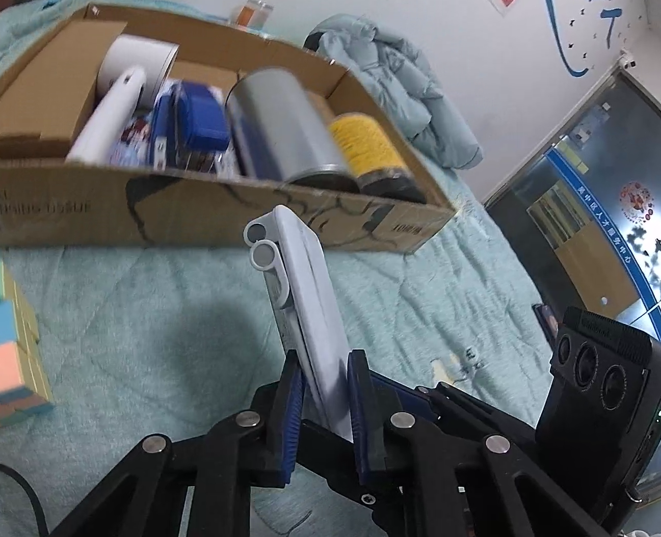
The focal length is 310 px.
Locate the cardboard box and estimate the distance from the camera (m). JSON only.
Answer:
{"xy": [206, 208], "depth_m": 0.177}

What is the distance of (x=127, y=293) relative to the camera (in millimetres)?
158

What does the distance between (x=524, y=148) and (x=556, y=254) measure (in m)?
0.854

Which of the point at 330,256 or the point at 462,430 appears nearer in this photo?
the point at 462,430

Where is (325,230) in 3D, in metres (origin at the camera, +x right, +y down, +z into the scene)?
(-0.004, -0.030, 0.250)

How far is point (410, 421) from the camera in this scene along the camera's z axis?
0.082 m

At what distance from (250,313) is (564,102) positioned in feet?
8.313

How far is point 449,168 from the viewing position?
72.1 cm

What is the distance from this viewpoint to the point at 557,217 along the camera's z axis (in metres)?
1.978

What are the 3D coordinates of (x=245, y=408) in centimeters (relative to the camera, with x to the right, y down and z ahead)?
(-4.8, 7.9, 16.1)

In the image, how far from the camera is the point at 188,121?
0.518 ft

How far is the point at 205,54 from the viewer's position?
0.356m

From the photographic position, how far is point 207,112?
0.543 feet

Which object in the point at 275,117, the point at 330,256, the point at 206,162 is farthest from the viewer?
the point at 330,256

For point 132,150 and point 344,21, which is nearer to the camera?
point 132,150

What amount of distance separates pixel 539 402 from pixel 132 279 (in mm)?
488

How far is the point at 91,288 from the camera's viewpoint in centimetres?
14.5

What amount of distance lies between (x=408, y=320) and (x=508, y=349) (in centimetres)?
19.4
